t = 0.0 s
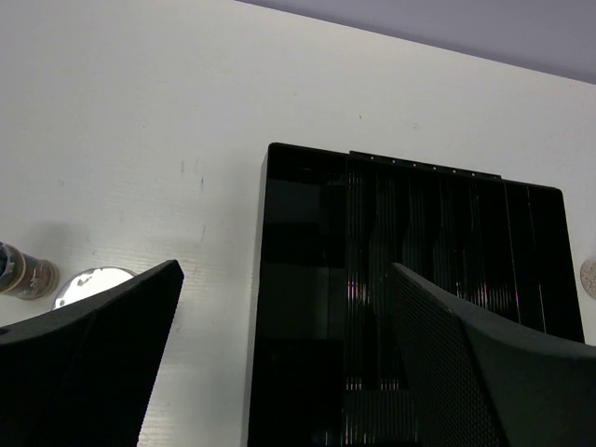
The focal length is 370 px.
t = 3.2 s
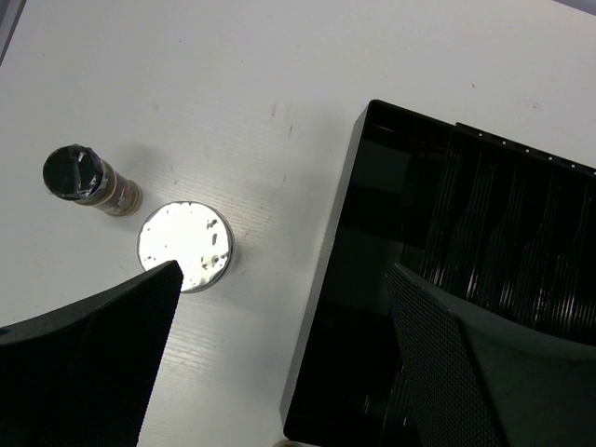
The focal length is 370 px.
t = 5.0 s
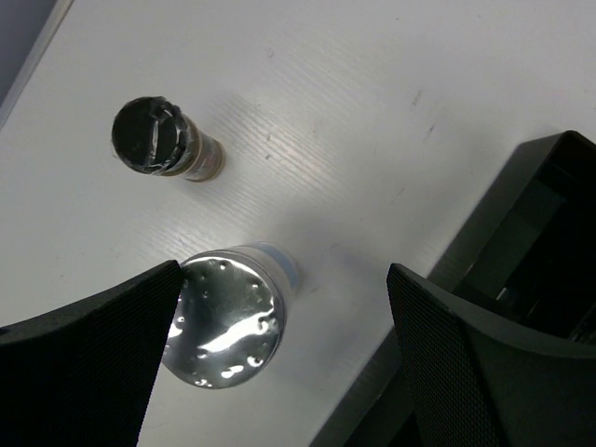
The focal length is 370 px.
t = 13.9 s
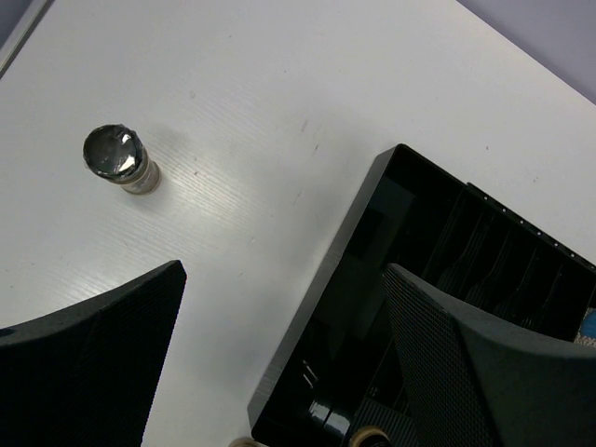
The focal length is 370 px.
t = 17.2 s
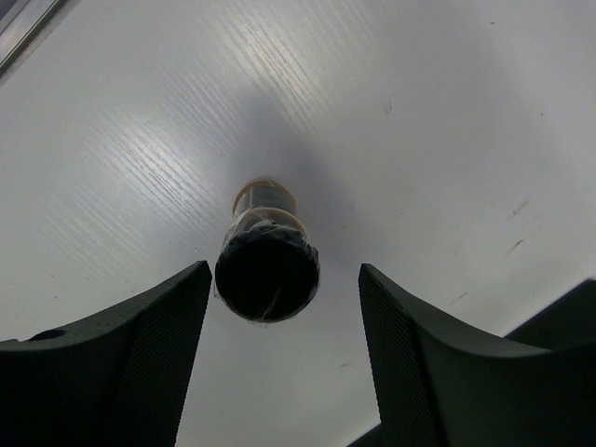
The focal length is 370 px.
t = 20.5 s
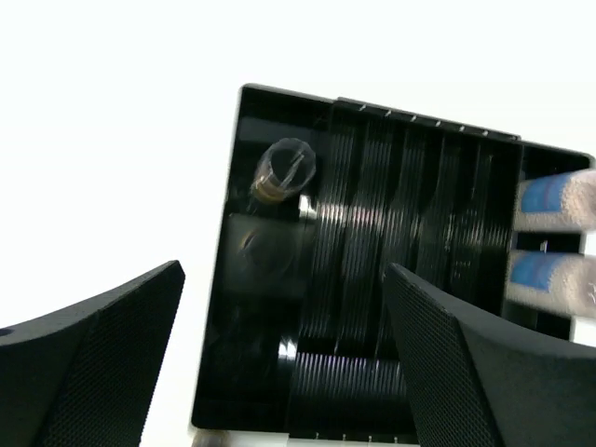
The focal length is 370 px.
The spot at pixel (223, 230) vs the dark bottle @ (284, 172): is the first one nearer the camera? Nope
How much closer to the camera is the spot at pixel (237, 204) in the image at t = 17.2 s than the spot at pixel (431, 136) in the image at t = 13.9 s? 8.4 in
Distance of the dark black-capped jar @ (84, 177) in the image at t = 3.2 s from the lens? About 10.2 in
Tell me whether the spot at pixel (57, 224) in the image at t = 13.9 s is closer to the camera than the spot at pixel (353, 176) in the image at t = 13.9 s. Yep
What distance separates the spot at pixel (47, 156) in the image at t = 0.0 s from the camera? About 14.7 in
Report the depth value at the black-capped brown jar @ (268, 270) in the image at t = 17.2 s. About 5.4 in
